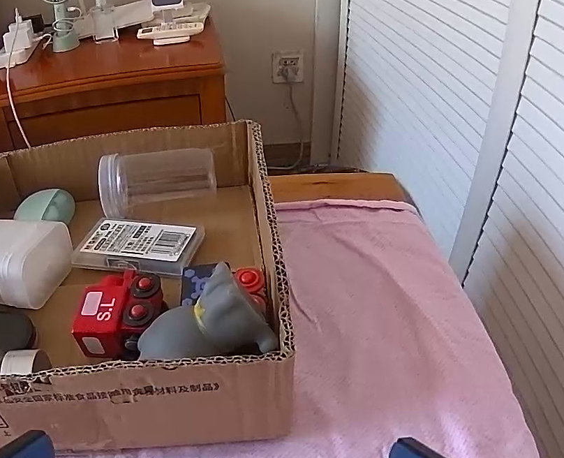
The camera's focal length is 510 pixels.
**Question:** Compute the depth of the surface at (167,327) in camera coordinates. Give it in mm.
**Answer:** 256

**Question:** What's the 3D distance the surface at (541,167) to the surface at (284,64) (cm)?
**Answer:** 94.6

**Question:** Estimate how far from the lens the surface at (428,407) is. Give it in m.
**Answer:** 0.293

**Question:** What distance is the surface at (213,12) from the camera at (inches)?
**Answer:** 48.7

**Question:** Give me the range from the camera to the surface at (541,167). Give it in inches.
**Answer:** 20.9

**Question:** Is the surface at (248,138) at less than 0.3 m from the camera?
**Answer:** Nope.

